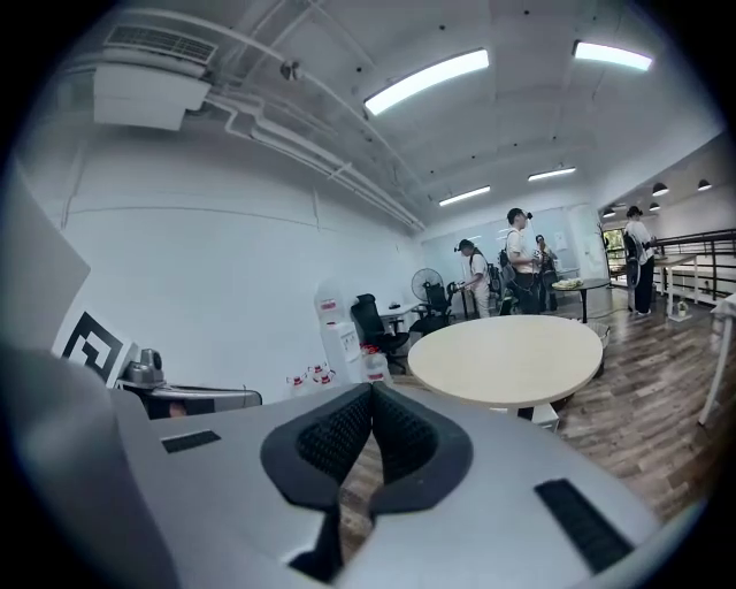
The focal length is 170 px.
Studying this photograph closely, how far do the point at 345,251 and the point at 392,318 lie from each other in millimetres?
1329

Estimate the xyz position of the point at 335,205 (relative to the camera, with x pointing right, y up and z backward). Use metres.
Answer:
(-0.586, 1.563, -2.699)

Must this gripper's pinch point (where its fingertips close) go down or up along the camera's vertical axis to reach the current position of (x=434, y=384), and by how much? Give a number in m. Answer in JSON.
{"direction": "down", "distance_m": 0.288}

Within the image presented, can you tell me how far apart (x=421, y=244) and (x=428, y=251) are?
1.069 feet

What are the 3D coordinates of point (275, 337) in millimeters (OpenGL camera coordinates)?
(-939, -385, -1594)

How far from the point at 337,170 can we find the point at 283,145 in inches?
30.14

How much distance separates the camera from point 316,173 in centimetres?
245.1

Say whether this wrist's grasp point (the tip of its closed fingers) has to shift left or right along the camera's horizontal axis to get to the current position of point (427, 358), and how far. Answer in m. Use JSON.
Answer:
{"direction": "right", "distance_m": 0.310}

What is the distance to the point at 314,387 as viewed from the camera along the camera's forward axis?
55.46 inches

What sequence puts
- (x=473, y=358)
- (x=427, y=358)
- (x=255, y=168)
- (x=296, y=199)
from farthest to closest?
(x=296, y=199) → (x=255, y=168) → (x=427, y=358) → (x=473, y=358)

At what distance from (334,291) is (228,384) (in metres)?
1.450

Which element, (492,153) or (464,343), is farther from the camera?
(492,153)

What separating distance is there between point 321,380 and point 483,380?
1.304 m

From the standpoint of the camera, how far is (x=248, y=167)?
1.511 metres

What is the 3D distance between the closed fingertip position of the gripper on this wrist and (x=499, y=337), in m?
1.104

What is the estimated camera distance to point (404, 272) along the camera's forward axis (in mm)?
4412

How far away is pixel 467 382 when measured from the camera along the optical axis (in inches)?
22.90

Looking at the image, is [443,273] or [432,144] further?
[443,273]

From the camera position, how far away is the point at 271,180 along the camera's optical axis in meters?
1.768

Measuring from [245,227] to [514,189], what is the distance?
243.72 inches

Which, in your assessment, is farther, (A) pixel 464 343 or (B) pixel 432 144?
(B) pixel 432 144

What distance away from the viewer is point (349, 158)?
2777 mm

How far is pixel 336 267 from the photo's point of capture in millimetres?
2489

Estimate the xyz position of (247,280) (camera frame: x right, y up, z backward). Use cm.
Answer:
(-115.6, 17.6, -145.6)

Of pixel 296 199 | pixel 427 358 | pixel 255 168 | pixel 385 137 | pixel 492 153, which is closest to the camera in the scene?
pixel 427 358

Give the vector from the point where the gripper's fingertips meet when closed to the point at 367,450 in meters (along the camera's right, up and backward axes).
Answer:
(-0.015, -1.125, -1.005)

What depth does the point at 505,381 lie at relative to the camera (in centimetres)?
50.5
